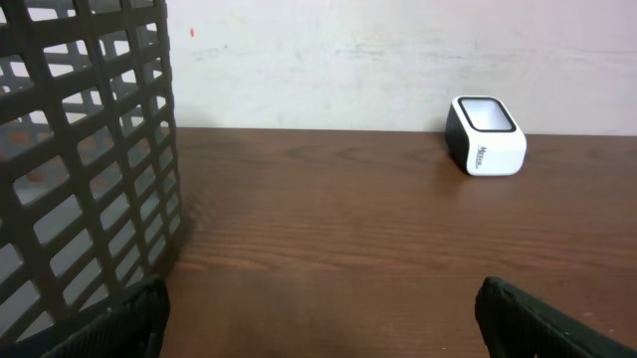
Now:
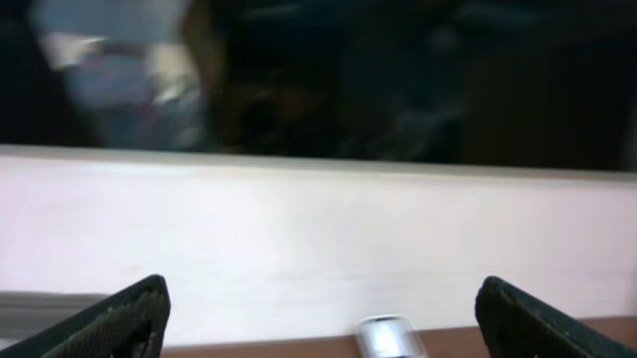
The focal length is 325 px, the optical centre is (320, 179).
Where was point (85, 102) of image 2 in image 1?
out of view
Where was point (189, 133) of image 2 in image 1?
out of view
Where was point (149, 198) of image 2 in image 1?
out of view
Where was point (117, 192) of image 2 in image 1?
out of view
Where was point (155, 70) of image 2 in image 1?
out of view
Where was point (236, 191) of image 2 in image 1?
out of view
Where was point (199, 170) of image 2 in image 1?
out of view
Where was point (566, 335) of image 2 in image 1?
on the gripper
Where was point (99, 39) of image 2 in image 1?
out of view
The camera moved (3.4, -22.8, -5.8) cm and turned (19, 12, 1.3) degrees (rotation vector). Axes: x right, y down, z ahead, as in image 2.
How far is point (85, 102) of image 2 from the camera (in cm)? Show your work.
In image 1: out of view, so can't triangulate
Depth ~ 53.5 cm
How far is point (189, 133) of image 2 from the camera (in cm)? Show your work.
In image 1: out of view, so can't triangulate
Depth ~ 57.7 cm
